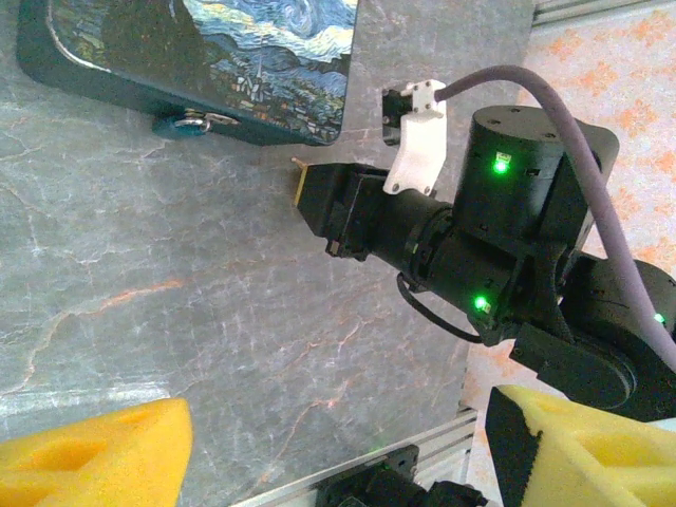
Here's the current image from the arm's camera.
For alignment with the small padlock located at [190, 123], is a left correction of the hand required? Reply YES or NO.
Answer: YES
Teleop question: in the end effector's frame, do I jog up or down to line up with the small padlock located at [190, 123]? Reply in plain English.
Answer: For pointing at the small padlock located at [190, 123], the required vertical shift in the end effector's frame is up.
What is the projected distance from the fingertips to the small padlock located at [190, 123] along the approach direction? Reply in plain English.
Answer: The approach depth from the fingertips to the small padlock located at [190, 123] is about 186 millimetres.
